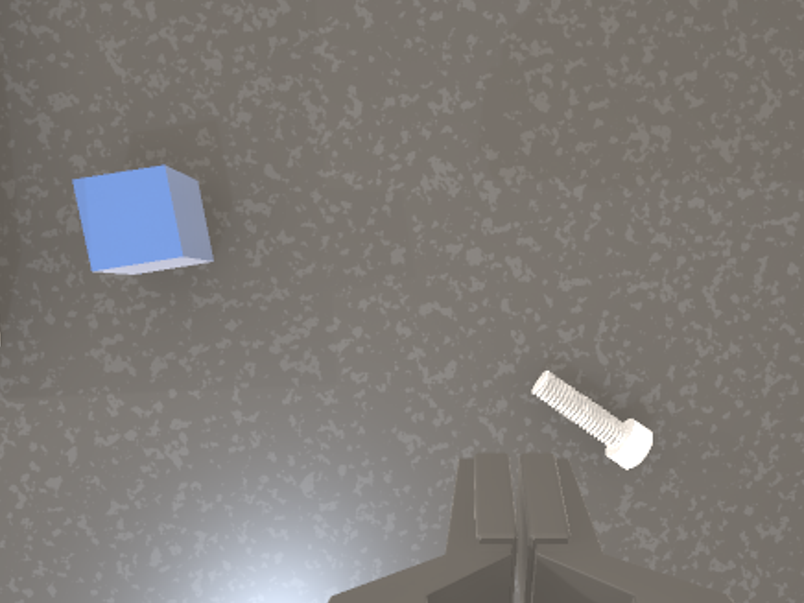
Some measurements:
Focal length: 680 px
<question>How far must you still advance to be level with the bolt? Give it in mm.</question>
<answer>93 mm</answer>
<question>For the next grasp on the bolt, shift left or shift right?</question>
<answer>right</answer>
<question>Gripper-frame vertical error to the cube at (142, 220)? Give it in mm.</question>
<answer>15 mm up</answer>
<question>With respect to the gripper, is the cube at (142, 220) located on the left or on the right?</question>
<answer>left</answer>
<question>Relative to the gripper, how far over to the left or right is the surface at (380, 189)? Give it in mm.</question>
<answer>35 mm left</answer>
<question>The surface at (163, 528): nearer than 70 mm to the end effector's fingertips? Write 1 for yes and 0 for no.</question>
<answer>0</answer>
